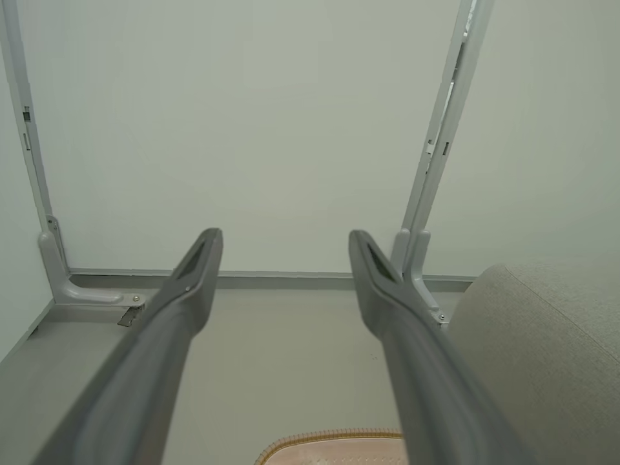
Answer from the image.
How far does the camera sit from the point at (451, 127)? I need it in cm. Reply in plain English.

I'd say 84.5 cm.

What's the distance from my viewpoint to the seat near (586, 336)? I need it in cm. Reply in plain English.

That's 47.5 cm.

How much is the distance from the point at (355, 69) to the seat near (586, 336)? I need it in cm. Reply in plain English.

approx 65.2 cm

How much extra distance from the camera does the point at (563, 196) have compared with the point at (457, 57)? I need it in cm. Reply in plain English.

Roughly 23.8 cm.

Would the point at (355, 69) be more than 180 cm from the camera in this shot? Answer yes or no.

No.

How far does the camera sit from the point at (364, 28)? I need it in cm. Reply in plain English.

Depth: 69.7 cm.

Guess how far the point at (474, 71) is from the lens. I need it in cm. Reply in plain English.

Its depth is about 79.3 cm.

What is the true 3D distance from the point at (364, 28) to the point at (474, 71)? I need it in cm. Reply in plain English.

30.3 cm or so.

